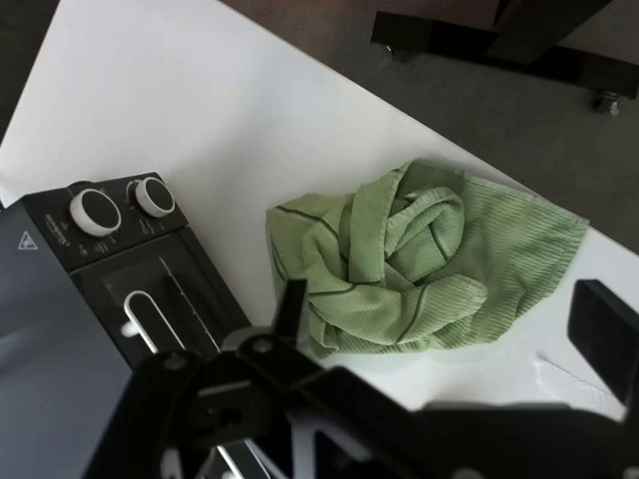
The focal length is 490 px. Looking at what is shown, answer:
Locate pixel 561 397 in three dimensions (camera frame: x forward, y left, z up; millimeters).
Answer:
(564, -288, -188)

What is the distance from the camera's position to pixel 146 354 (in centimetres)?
43.2

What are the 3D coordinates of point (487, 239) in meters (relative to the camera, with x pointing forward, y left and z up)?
(0.541, -0.190, 0.000)

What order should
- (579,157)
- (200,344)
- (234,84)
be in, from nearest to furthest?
1. (200,344)
2. (234,84)
3. (579,157)

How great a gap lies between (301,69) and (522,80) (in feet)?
2.849

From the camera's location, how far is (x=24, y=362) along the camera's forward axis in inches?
16.99

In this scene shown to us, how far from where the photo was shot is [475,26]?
119.1 cm

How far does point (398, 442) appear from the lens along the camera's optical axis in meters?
0.077

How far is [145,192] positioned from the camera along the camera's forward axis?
517 millimetres

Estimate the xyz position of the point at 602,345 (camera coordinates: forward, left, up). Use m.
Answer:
(0.135, -0.081, -0.030)

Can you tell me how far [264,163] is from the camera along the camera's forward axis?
0.579 metres

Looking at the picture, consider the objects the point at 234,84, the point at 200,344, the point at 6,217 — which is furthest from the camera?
the point at 234,84

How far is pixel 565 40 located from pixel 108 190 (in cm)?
115.3

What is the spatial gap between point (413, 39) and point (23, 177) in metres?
0.876

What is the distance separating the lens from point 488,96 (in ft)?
4.020

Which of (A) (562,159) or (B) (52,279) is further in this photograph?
(A) (562,159)

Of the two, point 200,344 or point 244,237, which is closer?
point 200,344

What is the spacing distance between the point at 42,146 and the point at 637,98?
4.168 ft

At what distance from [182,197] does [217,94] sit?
0.131 metres

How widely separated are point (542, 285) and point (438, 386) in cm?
17.4

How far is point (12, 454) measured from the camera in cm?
45.2

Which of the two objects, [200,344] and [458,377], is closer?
[200,344]

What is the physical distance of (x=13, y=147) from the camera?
0.630 m
